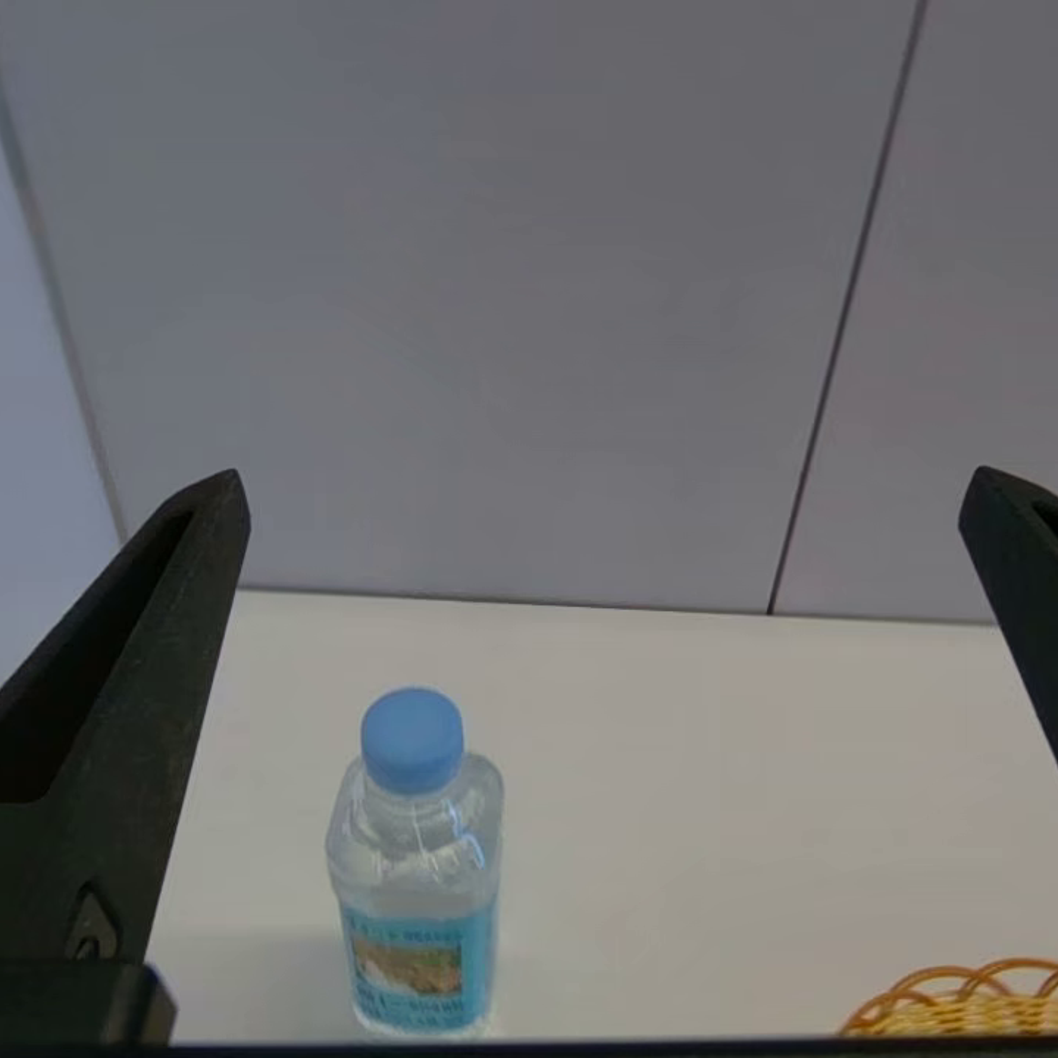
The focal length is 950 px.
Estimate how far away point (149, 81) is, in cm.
42.4
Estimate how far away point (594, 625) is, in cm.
60.0
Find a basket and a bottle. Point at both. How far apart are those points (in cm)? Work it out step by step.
Basket: at (1024, 997), depth ≈ 37.9 cm
Bottle: at (410, 847), depth ≈ 31.2 cm
Gap across the image ≈ 25.2 cm
Depth gap = 37.9 − 31.2 = 6.7 cm
Straight-line distance = √(gap across the image² + depth gap²) = √(25.2² + 6.7²) = 26.1 cm
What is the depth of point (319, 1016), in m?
0.400
